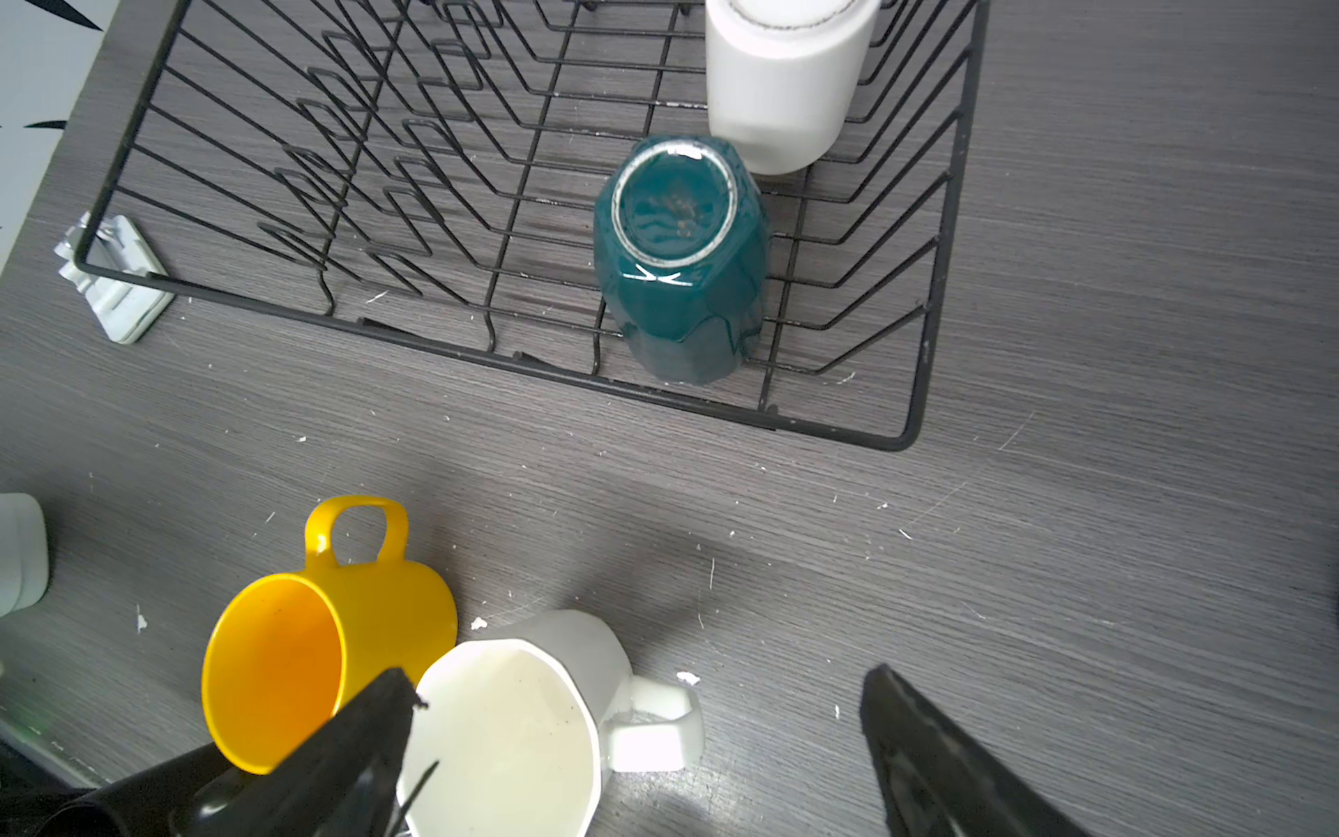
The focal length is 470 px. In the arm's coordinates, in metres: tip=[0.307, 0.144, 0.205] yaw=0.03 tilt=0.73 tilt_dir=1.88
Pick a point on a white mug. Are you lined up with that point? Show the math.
White mug: at (783, 47)
Spot straight below the gripper: (712, 588)
Error right in the image ≈ 0.051 m
Error up in the image ≈ 0.232 m
Image right, in the arm's axes = (cos(yaw), sin(yaw)) = (cos(0.03), sin(0.03)) = (1.000, 0.030)
Image up, in the arm's axes = (-sin(yaw), cos(yaw)) = (-0.030, 1.000)
Move = error right * image right + error up * image up = 0.051 * (1.000, 0.030) + 0.232 * (-0.030, 1.000) = (0.044, 0.234) m
Goal = tip + move = (0.307, 0.144) + (0.044, 0.234) = (0.351, 0.378) m
Distance to move = sqrt(0.044^2 + 0.234^2) = 0.238 m
Lined up (within 0.02 m)? 0.238 >= 0.02, so no
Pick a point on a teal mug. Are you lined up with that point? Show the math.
Teal mug: at (681, 219)
Spot straight below the gripper: (712, 588)
Error right in the image ≈ 0.005 m (as if seen from straight overhead; perspective puts the point's pixel left of the landing spot)
Error up in the image ≈ 0.135 m
Image right, in the arm's axes = (cos(yaw), sin(yaw)) = (cos(0.03), sin(0.03)) = (1.000, 0.030)
Image up, in the arm's axes = (-sin(yaw), cos(yaw)) = (-0.030, 1.000)
Move = error right * image right + error up * image up = 0.005 * (1.000, 0.030) + 0.135 * (-0.030, 1.000) = (0.001, 0.135) m
Goal = tip + move = (0.307, 0.144) + (0.001, 0.135) = (0.308, 0.279) m
Distance to move = sqrt(0.001^2 + 0.135^2) = 0.135 m
Lined up (within 0.02 m)? 0.135 >= 0.02, so no
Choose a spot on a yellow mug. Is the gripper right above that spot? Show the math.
Yellow mug: at (281, 632)
Spot straight below the gripper: (712, 588)
Error right in the image ≈ -0.227 m
Error up in the image ≈ -0.018 m
Image right, in the arm's axes = (cos(yaw), sin(yaw)) = (cos(0.03), sin(0.03)) = (1.000, 0.030)
Image up, in the arm's axes = (-sin(yaw), cos(yaw)) = (-0.030, 1.000)
Move = error right * image right + error up * image up = -0.227 * (1.000, 0.030) + (-0.018) * (-0.030, 1.000) = (-0.226, -0.025) m
Goal = tip + move = (0.307, 0.144) + (-0.226, -0.025) = (0.081, 0.119) m
Distance to move = sqrt((-0.226)^2 + (-0.025)^2) = 0.227 m
Lined up (within 0.02 m)? 0.227 >= 0.02, so no
